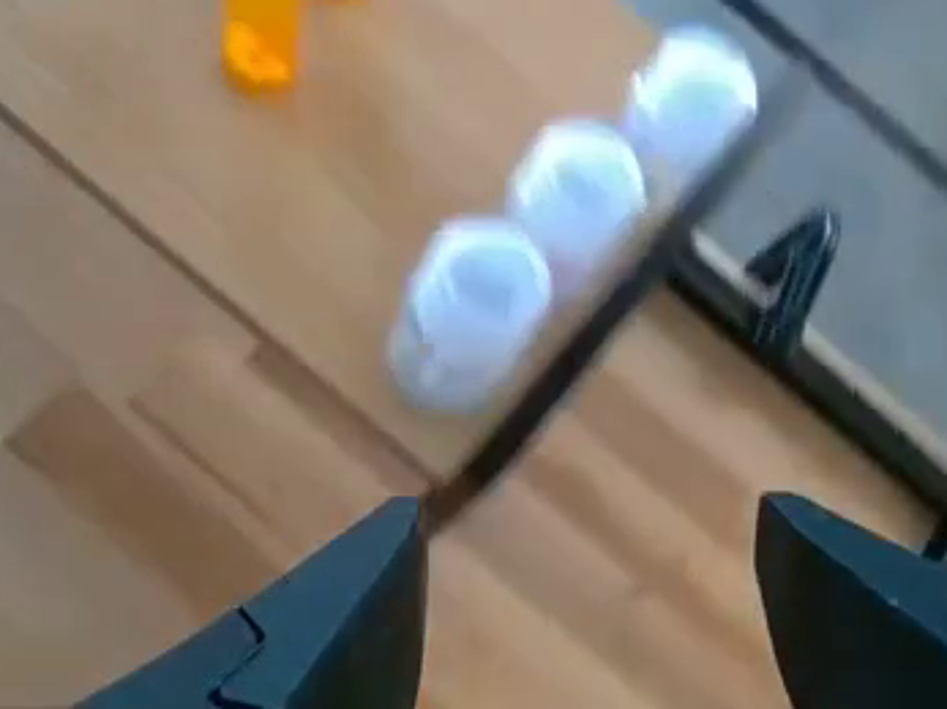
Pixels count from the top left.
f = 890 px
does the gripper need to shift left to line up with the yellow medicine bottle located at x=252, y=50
yes
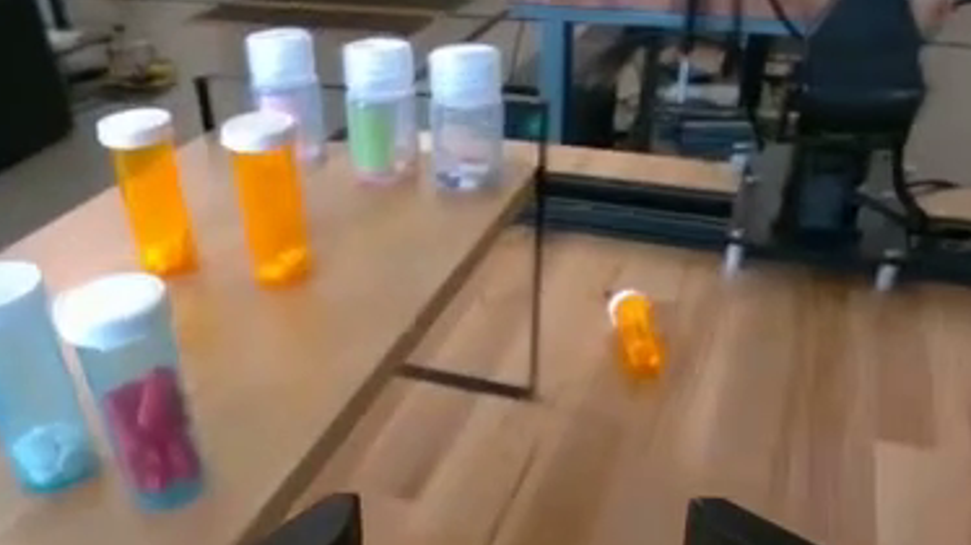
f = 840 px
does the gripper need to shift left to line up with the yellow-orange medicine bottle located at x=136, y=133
yes
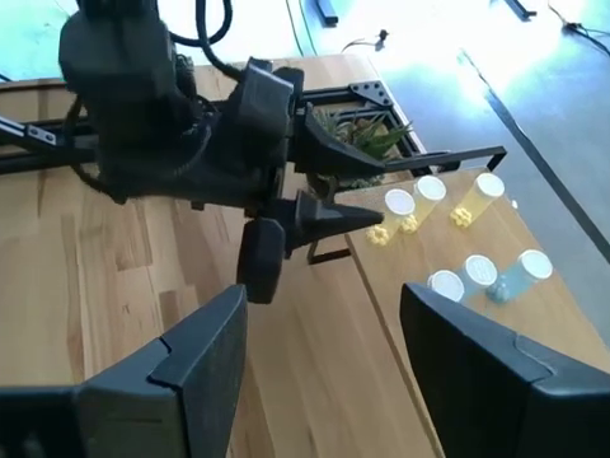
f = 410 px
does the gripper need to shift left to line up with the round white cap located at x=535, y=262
no
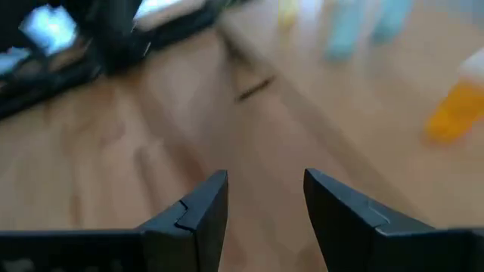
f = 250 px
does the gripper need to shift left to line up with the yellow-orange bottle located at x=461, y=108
no
